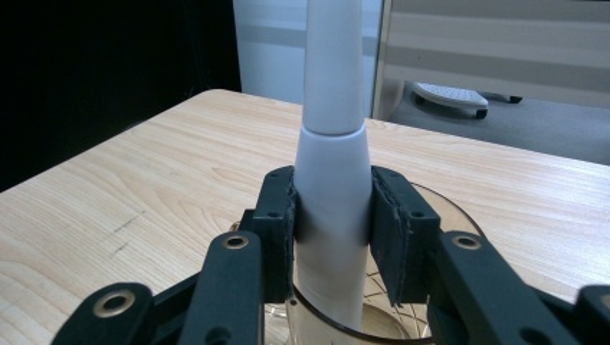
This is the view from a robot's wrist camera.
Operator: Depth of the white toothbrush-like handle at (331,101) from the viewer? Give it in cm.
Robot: 8.0
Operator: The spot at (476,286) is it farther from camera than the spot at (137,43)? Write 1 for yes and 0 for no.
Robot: 0
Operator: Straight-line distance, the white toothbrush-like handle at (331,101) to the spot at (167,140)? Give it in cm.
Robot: 34.5
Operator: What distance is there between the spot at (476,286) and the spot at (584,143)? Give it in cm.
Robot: 200.0
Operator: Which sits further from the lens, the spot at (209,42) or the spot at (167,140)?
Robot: spot at (209,42)
